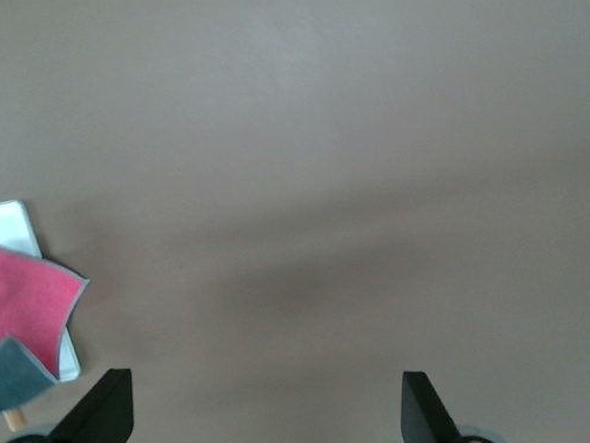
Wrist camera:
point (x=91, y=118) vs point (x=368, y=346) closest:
Point (x=91, y=118).
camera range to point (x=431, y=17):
49.9 cm.
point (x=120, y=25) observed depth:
50.3 cm.
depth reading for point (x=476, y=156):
53.9 cm.
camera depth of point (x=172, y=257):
57.5 cm.
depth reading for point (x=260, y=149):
54.1 cm.
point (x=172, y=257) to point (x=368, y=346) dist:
28.1 cm.
